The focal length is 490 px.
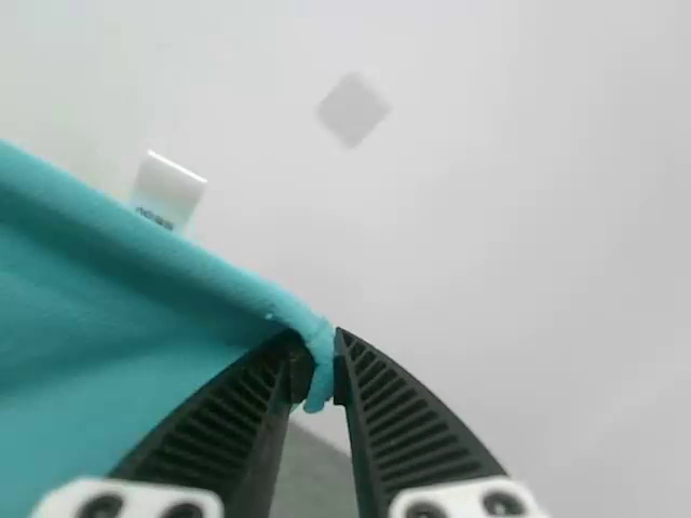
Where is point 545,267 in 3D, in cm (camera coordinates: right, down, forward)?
(22.2, 0.9, 57.2)

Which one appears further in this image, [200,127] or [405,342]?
[405,342]

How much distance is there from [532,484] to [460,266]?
0.372 m

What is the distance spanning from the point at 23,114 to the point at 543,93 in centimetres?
54.2

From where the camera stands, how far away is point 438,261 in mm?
571

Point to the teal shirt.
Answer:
(120,324)

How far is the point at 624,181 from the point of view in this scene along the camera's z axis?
0.536 m

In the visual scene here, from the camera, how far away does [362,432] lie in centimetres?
9.4

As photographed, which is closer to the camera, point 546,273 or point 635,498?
point 546,273

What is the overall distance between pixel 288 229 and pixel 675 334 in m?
0.495

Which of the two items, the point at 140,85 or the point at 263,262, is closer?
the point at 140,85

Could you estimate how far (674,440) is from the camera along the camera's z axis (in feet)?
2.055

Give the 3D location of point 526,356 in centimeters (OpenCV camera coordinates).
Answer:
(21.7, 12.4, 62.3)

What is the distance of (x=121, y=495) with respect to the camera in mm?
70

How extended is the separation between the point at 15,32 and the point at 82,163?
13.7 centimetres

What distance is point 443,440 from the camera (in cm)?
9.0

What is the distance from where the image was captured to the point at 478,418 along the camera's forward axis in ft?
2.178

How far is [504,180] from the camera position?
0.536m
